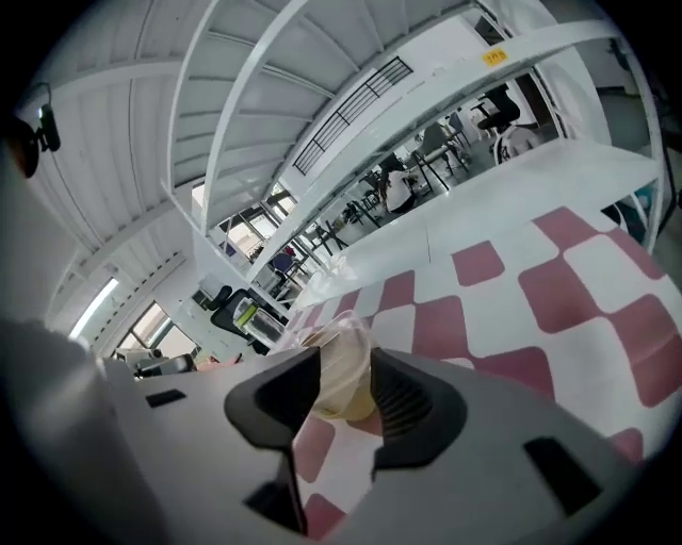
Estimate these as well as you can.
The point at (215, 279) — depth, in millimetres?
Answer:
3185 millimetres.
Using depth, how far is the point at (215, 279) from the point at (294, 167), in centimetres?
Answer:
572.1 centimetres.
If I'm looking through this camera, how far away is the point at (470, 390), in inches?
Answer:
1.7 inches.
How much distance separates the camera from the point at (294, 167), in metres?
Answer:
6.203 metres.
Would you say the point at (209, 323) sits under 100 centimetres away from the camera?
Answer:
No.
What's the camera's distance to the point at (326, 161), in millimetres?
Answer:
5521 millimetres.
